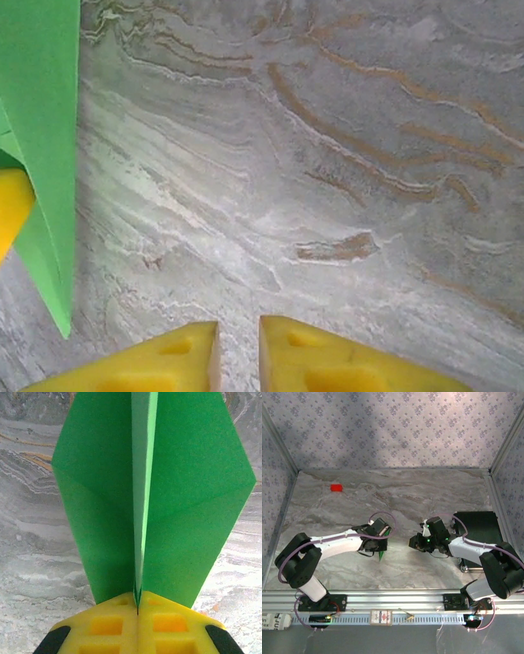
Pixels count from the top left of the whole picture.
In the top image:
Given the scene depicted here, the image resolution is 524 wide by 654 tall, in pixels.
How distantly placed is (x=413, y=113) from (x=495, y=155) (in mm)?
18

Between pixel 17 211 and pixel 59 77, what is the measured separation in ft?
0.171

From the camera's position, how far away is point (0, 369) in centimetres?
33.0

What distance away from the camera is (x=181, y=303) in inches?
6.95

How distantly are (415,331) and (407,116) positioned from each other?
0.049 meters

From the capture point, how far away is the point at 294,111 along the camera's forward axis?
0.127 metres

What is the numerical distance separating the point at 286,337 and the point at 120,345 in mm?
148

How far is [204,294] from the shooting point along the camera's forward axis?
16.7 centimetres

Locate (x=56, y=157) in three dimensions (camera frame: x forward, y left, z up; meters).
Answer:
(0.187, 0.079, 0.015)

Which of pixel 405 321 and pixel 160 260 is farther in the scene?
pixel 160 260

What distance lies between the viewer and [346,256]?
0.126 meters

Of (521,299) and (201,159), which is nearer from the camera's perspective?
(521,299)

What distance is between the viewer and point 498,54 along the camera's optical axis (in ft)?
0.305

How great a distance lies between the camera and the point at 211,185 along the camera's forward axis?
0.154 metres

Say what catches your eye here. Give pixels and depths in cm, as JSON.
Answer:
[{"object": "plane", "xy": [17, 14], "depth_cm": 17.0}]

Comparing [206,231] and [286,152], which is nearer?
[286,152]

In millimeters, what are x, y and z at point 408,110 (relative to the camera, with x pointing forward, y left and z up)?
(107, -31, 19)

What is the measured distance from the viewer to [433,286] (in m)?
0.112
